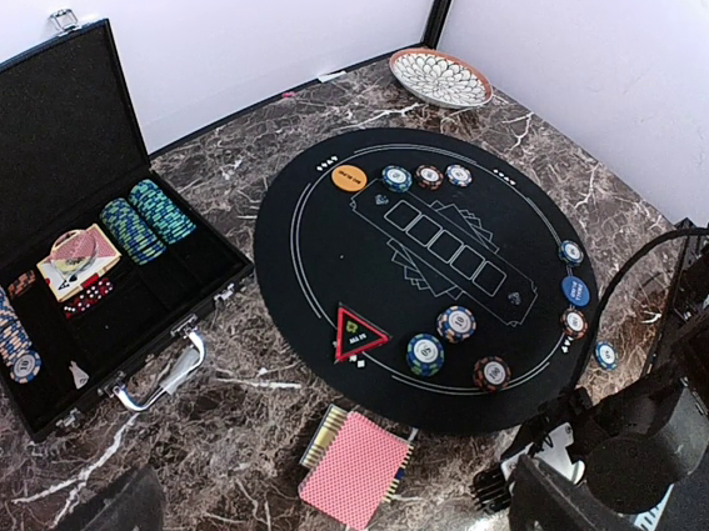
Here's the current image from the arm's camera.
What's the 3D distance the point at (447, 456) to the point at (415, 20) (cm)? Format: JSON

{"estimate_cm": 89.6}

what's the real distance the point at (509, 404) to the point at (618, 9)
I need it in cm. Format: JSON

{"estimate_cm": 75.1}

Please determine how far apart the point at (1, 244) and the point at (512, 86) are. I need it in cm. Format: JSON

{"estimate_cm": 101.5}

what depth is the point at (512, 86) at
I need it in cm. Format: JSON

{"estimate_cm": 90.0}

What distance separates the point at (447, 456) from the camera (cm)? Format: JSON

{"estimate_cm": 39.9}

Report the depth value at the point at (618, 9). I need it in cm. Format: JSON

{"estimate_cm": 62.0}

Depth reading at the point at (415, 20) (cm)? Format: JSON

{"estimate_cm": 87.6}

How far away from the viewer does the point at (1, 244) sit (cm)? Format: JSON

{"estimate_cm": 37.5}

